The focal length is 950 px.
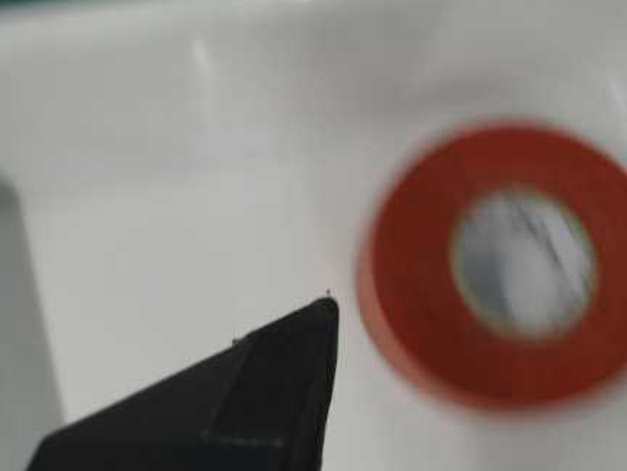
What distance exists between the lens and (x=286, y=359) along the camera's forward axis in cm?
11.7

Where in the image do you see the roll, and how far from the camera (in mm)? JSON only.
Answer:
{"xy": [513, 282], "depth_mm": 227}

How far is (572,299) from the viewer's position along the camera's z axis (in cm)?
22.5

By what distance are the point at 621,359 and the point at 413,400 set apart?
0.051 m

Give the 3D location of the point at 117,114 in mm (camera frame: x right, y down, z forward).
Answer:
(-47, -29, 228)

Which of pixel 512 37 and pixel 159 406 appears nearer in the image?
pixel 159 406

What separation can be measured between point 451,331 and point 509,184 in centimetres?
4.0

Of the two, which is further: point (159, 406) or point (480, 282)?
point (480, 282)

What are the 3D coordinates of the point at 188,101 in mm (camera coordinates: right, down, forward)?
(-30, -32, 232)

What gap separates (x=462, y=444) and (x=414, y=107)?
0.289 ft

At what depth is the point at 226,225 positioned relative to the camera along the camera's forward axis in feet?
0.784

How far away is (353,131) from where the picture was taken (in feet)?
0.816

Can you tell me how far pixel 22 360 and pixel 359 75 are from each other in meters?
0.108

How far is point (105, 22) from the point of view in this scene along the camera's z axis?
204mm

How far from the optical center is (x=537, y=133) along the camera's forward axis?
0.226m

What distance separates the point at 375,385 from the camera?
0.769 feet

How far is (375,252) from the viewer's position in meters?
0.211

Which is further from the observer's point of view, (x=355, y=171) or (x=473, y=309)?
(x=355, y=171)
